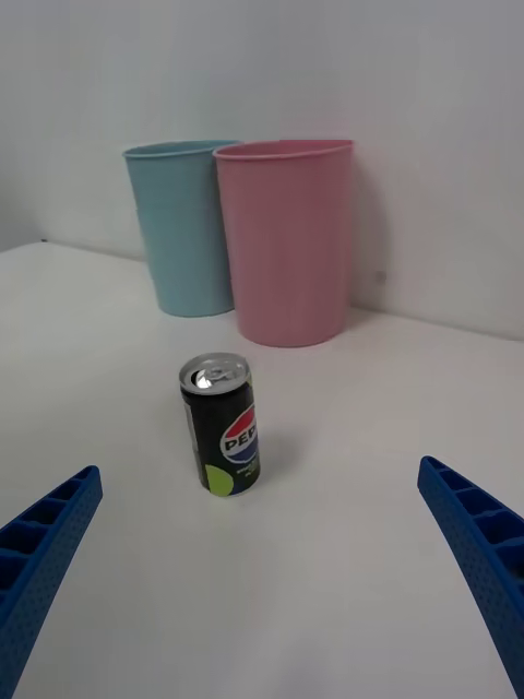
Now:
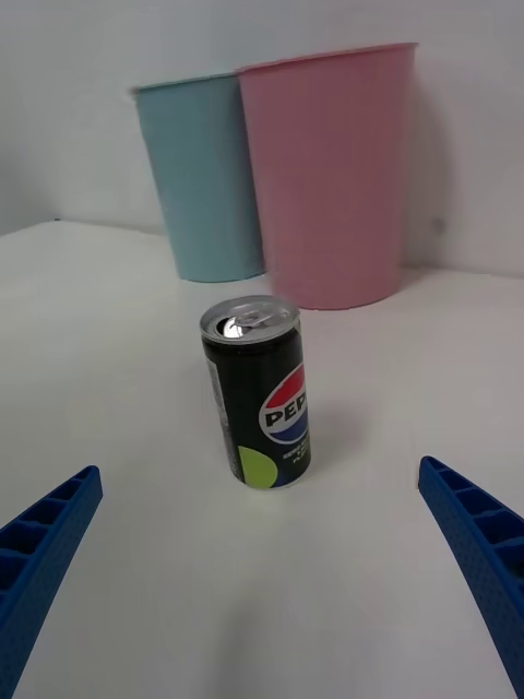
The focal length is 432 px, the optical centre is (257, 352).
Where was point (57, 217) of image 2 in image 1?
[43, 238]
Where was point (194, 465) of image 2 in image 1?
[171, 477]
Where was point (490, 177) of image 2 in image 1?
[418, 243]
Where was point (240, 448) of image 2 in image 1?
[206, 466]
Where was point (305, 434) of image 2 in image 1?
[255, 455]
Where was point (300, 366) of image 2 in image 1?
[251, 406]
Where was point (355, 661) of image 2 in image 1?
[278, 611]
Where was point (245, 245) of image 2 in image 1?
[217, 286]
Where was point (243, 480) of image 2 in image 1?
[209, 488]
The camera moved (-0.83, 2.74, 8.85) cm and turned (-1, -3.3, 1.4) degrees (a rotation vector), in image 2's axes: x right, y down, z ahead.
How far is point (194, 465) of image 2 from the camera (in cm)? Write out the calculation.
In image 1: (171, 477)
Lens distortion: small
With the camera's turn undone = (171, 477) rotated by (1, 3.3, -1.4) degrees = (200, 469)
Shift in x = 200 - 194 = 6 px, too small to triangulate
Estimated depth: about 27.8 cm
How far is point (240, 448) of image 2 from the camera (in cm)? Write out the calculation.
In image 1: (206, 466)
Lens distortion: small
With the camera's turn undone = (206, 466) rotated by (1, 3.3, -1.4) degrees = (234, 458)
Shift in y = 458 - 448 = 10 px
Pixels from centre = 458 - 352 = 106 px
Depth = (focal length * move down - pixels from centre * move ahead) / shift = (432 * 2.74 - 106 * 8.85) / 10 = (1183.68 - 938.1) / 10 = 245.58 / 10 = 24.6 cm
